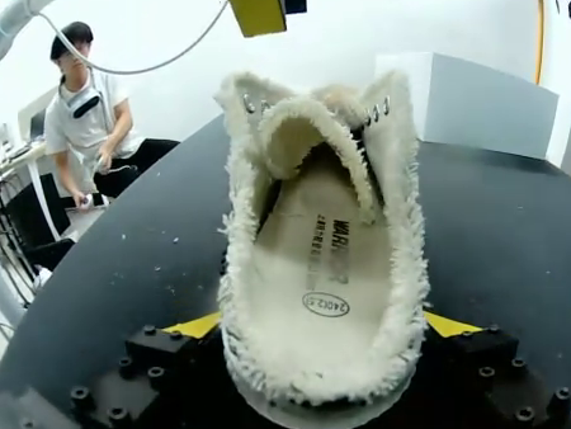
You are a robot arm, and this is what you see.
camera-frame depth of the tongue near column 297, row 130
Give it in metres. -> About 0.127 metres.
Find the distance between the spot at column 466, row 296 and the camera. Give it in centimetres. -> About 11.6 centimetres.
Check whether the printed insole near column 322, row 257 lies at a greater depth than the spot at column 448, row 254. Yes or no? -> No.
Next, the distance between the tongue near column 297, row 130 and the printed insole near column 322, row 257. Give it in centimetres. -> About 6.2 centimetres.
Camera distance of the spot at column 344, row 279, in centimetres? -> About 10.5 centimetres.
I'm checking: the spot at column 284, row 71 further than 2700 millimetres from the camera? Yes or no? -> No.
